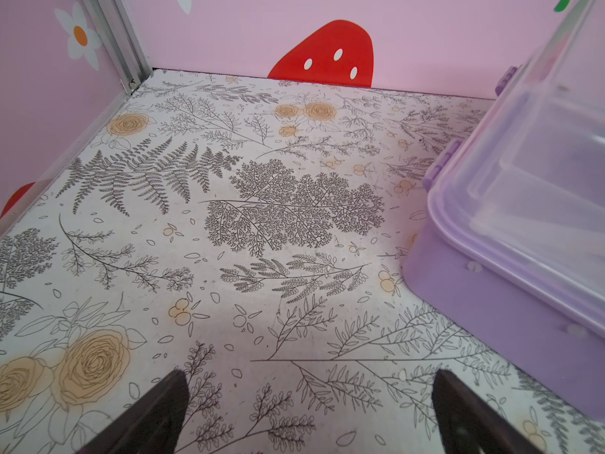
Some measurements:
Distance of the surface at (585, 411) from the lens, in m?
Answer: 0.133 meters.
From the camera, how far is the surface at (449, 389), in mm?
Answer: 78 millimeters.
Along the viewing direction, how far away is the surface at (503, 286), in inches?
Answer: 4.8 inches.
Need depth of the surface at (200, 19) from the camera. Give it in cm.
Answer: 35.8 centimeters.
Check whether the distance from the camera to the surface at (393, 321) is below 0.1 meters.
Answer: No.
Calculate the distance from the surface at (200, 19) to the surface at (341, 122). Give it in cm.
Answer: 23.8 centimeters.
